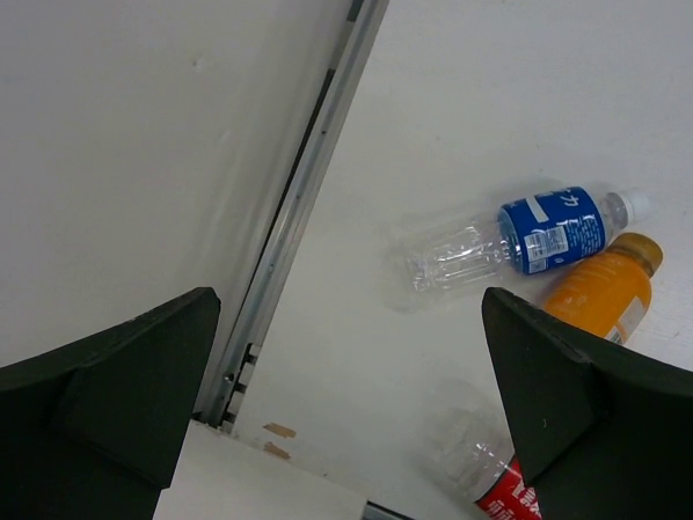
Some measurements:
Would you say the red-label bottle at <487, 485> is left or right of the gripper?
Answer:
right
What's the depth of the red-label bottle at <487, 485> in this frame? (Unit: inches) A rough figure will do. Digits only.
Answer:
13
